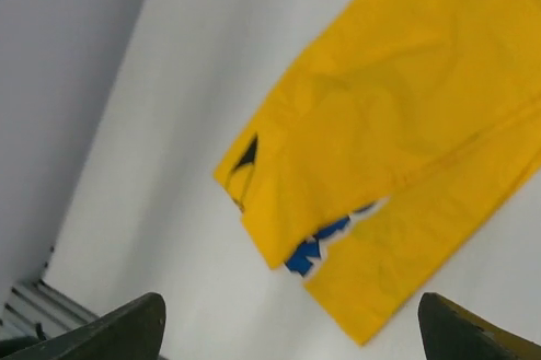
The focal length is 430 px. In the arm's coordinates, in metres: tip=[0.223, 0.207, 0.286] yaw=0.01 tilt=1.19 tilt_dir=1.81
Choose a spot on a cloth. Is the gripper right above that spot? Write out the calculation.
Cloth: at (422, 137)
Where the gripper would land: (444, 330)
Gap right in the image ≈ -0.005 m
Gap up in the image ≈ 0.190 m
Image right, in the arm's axes = (cos(yaw), sin(yaw)) = (cos(0.01), sin(0.01)) = (1.000, 0.010)
Image up, in the arm's axes = (-sin(yaw), cos(yaw)) = (-0.010, 1.000)
Move = gap right × image right + gap up × image up = -0.005 × (1.000, 0.010) + 0.190 × (-0.010, 1.000) = (-0.007, 0.190) m
Target = tip + move = (0.223, 0.207) + (-0.007, 0.190) = (0.216, 0.397) m
Distance to move = √((-0.007)² + 0.190²) = 0.190 m
Lined up (within 0.02 m)? 0.190 ≥ 0.02, so no
